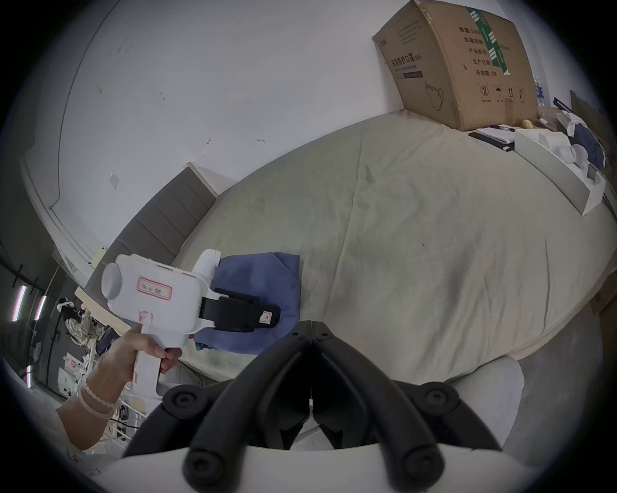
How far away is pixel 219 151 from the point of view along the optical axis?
3.576ft

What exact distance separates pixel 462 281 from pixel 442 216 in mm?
126

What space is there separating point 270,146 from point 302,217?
2.928 ft

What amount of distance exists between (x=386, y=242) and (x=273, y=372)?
0.265 m

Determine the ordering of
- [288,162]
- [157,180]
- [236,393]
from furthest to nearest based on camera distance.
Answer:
[157,180] > [288,162] > [236,393]

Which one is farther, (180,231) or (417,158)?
(180,231)

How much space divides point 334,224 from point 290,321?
20.8 centimetres

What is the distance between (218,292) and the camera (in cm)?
19.6

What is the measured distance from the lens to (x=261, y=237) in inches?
18.84

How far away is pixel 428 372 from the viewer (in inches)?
5.38

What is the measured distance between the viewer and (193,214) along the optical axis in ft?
3.541

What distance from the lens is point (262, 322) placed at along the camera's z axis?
226 millimetres

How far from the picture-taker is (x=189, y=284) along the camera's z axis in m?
0.155

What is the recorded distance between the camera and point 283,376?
0.061m

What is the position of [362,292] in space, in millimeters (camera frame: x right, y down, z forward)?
(76, 64, 243)

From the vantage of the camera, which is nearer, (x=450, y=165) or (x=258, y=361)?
(x=258, y=361)

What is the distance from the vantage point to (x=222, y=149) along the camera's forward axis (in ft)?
3.550

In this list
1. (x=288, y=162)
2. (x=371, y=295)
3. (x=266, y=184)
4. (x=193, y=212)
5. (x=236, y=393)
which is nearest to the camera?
(x=236, y=393)

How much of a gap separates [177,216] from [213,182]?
0.455 metres

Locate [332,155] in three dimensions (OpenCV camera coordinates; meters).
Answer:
(0.093, -0.357, 0.652)

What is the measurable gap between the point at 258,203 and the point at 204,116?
0.907 metres

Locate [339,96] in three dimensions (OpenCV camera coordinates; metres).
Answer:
(0.178, -0.864, 0.810)

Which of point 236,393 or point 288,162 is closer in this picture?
point 236,393
